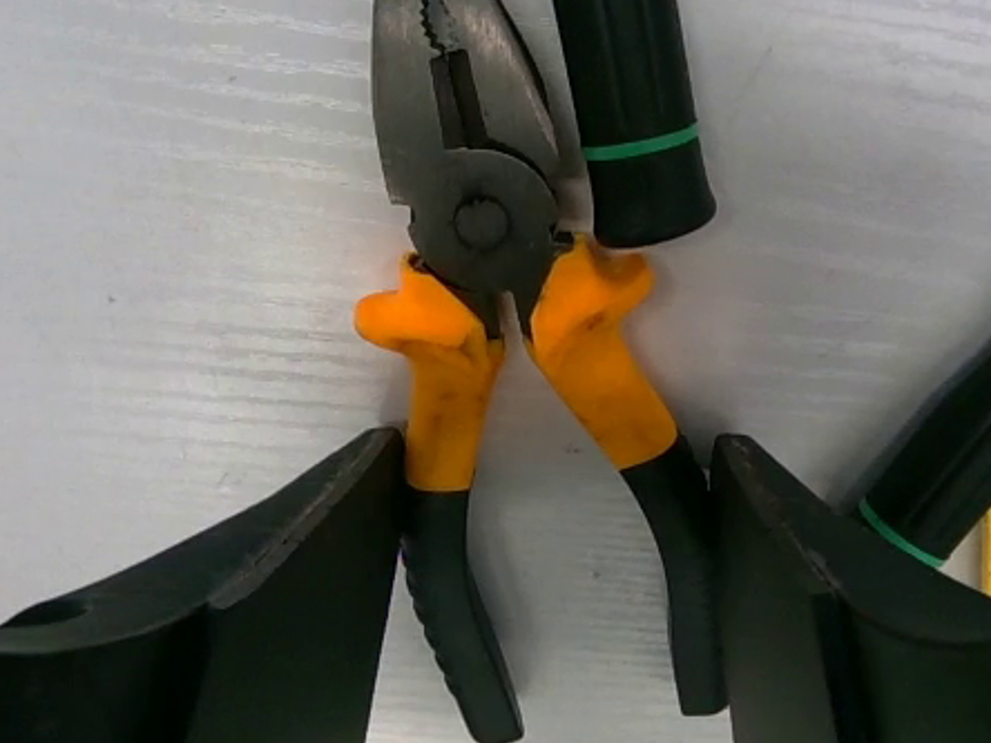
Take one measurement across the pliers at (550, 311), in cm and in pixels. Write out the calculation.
Real size: about 4.2 cm
Edge pixels: (382, 346), (651, 291)
Apparent size = sqrt((651 - 382)^2 + (346 - 291)^2) = 275 px
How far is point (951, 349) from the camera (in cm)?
14.3
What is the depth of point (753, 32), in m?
0.123
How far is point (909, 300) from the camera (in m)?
0.139
